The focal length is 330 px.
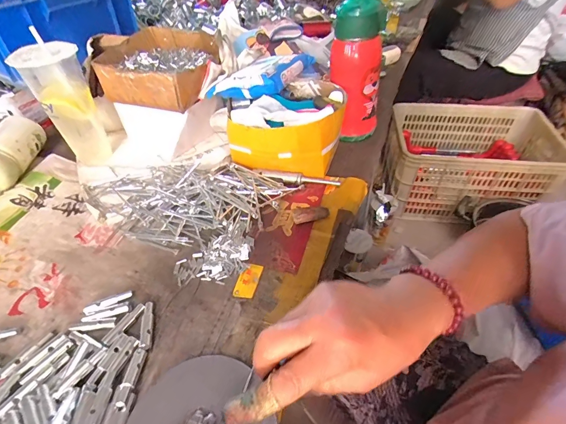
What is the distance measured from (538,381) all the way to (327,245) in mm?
234

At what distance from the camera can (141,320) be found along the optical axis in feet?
1.161

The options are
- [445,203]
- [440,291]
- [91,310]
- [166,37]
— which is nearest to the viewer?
[440,291]

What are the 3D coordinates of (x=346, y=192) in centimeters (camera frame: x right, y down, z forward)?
(9.1, -2.9, 46.9)

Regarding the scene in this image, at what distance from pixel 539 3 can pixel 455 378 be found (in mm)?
1288

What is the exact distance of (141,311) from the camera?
0.360 m

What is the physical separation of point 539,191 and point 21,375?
1329 millimetres

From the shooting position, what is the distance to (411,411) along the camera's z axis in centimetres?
43.2

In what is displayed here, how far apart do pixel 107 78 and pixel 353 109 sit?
15.30 inches

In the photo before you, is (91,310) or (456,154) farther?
(456,154)

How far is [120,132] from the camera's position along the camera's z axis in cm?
63.3

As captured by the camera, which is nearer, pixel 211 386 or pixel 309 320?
pixel 309 320

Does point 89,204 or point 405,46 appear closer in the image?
point 89,204

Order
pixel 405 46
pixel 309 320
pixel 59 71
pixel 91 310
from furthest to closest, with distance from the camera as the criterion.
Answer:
1. pixel 405 46
2. pixel 59 71
3. pixel 91 310
4. pixel 309 320

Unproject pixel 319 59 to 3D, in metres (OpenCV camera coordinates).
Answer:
(0.078, -0.325, 0.696)

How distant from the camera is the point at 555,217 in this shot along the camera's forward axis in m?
0.316

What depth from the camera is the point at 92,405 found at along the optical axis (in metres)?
0.283

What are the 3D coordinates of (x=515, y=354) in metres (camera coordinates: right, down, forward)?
(0.486, 0.298, 0.681)

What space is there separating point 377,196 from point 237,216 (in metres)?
0.656

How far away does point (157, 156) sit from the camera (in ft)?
1.943

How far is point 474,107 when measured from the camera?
1.242 metres

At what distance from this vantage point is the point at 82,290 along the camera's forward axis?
392mm

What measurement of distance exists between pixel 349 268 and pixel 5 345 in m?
0.838
